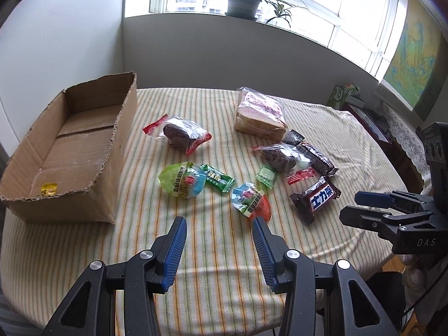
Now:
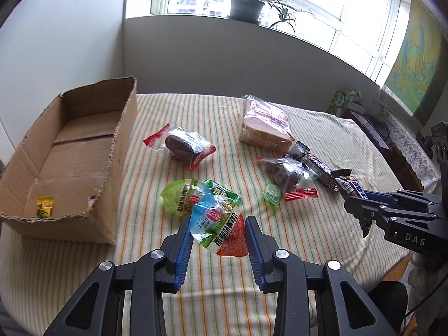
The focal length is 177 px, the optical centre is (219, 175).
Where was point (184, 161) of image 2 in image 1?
[181, 147]
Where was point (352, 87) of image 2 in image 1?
[350, 81]
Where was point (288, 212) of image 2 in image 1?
[281, 195]
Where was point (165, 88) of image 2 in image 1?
[165, 84]
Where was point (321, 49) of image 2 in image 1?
[319, 44]
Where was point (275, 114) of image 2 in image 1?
[269, 104]
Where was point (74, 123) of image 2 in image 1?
[77, 116]
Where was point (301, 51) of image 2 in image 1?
[298, 46]
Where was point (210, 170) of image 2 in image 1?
[206, 156]
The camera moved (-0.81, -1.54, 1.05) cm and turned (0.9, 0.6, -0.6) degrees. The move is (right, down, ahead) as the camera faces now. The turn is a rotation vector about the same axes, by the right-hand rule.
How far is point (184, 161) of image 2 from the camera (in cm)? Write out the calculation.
In image 1: (181, 147)
Lens distortion: small
Corrected for the turn = (181, 147) rotated by (-0.9, -0.6, 0.6) degrees = (179, 149)
Disparity in y = 149 - 161 = -12 px
Pixels from centre = 149 - 175 = -26 px
Depth = (focal length * move down - pixels from centre * move ahead) / disparity = (177 * (-1.54) - (-26) * 1.05) / (-12) = (-272.58 - (-27.3)) / (-12) = -245.28 / (-12) = 20.4 cm
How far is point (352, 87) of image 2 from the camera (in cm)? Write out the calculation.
In image 1: (350, 81)
Lens distortion: too large to triangulate
Depth by eye ~ 72.7 cm
